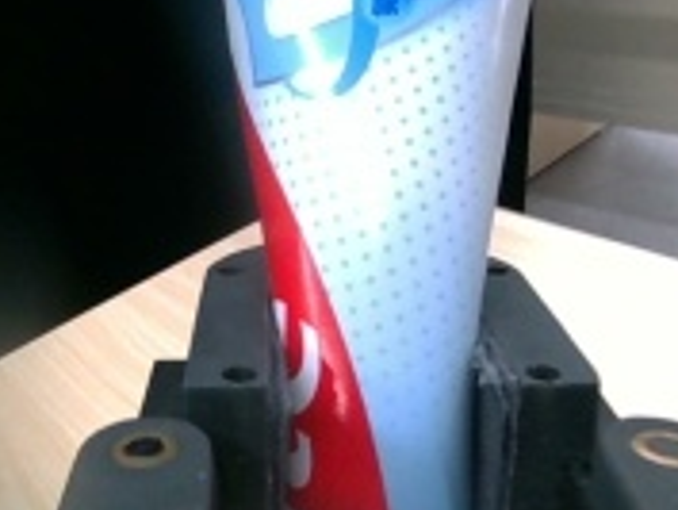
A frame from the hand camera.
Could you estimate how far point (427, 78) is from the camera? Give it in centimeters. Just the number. 8.1
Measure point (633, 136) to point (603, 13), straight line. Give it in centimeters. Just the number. 23.2
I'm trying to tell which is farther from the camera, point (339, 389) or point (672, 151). point (672, 151)
